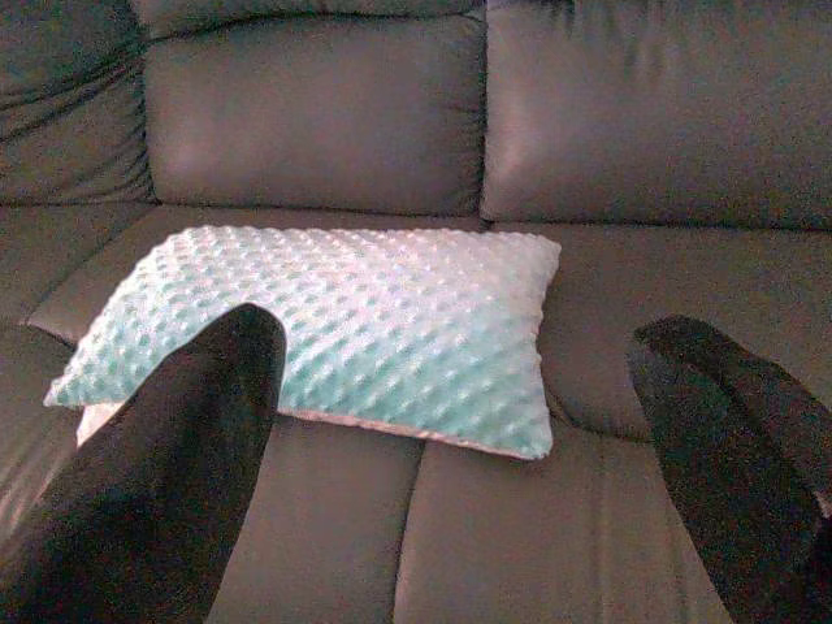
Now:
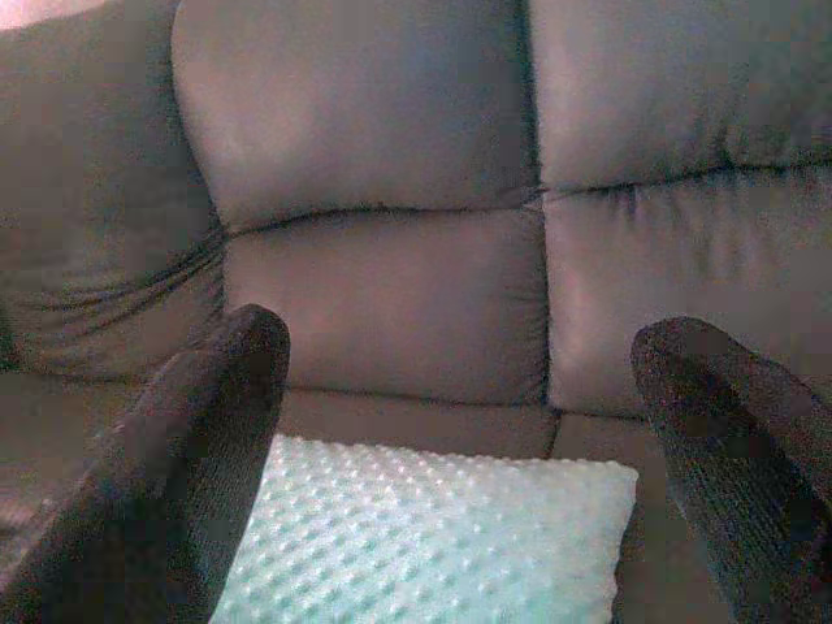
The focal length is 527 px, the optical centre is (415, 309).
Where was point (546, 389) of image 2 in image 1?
[479, 200]
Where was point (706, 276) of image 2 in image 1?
[630, 83]
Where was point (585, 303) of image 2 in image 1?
[520, 112]
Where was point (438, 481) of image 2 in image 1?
[390, 244]
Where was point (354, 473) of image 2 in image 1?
[308, 244]
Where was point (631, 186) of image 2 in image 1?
out of view
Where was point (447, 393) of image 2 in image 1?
[386, 206]
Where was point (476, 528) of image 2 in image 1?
[428, 270]
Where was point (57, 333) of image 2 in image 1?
out of view
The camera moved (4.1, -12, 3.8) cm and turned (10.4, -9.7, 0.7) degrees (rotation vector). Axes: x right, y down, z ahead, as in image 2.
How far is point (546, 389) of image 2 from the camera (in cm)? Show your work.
In image 1: (479, 200)
Lens distortion: small
Corrected for the turn = (479, 200) rotated by (-10.4, 9.7, -0.7) degrees = (569, 294)
Parallax in y = 294 - 389 = -95 px
Pixels from centre = 294 - 309 = -15 px
Depth = (focal length · move down - pixels from centre · move ahead) / parallax = (527 · (-12) - (-15) · 3.8) / (-95) = (-6324 - (-57)) / (-95) = -6267 / (-95) = 66.0 cm
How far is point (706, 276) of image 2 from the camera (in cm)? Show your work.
In image 1: (630, 83)
Lens distortion: small
Corrected for the turn = (630, 83) rotated by (-10.4, 9.7, -0.7) degrees = (723, 172)
Parallax in y = 172 - 276 = -104 px
Pixels from centre = 172 - 309 = -137 px
Depth = (focal length · move down - pixels from centre · move ahead) / parallax = (527 · (-12) - (-137) · 3.8) / (-104) = (-6324 - (-520.6)) / (-104) = -5803.4 / (-104) = 55.8 cm
